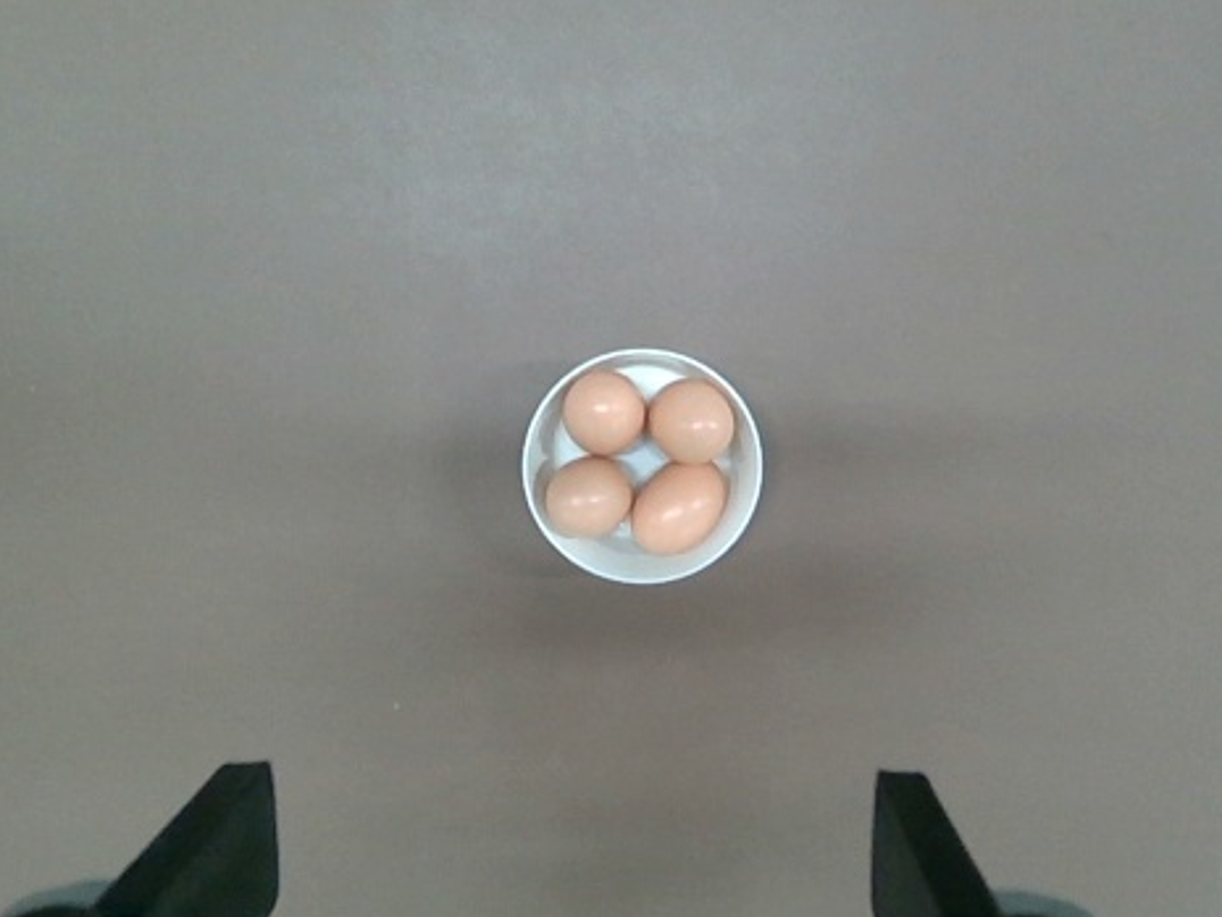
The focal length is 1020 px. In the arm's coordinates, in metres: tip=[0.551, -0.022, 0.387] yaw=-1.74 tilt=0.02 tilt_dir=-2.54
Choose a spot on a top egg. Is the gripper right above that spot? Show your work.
Top egg: pixel (600, 405)
Going straight down, the gripper lands at: (614, 453)
Gap right in the picture: about -0.006 m
Gap up in the picture: about 0.025 m
Picture right, in the arm's axes = (cos(yaw), sin(yaw)) = (cos(-1.74), sin(-1.74)) = (-0.168, -0.986)
Picture up, in the arm's axes = (-sin(yaw), cos(yaw)) = (0.986, -0.168)
Move = gap right * picture right + gap up * picture up = -0.006 * (-0.168, -0.986) + 0.025 * (0.986, -0.168) = (0.026, 0.002) m
New position = tip + move = (0.551, -0.022) + (0.026, 0.002) = (0.577, -0.020) m
Length of the move = sqrt(0.026^2 + 0.002^2) = 0.026 m
Lined up (within 0.02 m)? 0.026 >= 0.02, so no
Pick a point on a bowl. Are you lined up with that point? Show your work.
Bowl: pixel (611, 555)
Going straight down, the gripper lands at: (614, 453)
Gap right in the picture: about -0.003 m
Gap up in the picture: about -0.054 m
Picture right, in the arm's axes = (cos(yaw), sin(yaw)) = (cos(-1.74), sin(-1.74)) = (-0.168, -0.986)
Picture up, in the arm's axes = (-sin(yaw), cos(yaw)) = (0.986, -0.168)
Move = gap right * picture right + gap up * picture up = -0.003 * (-0.168, -0.986) + (-0.054) * (0.986, -0.168) = (-0.053, 0.012) m
New position = tip + move = (0.551, -0.022) + (-0.053, 0.012) = (0.498, -0.010) m
Length of the move = sqrt((-0.053)^2 + 0.012^2) = 0.054 m
Lined up (within 0.02 m)? 0.054 >= 0.02, so no
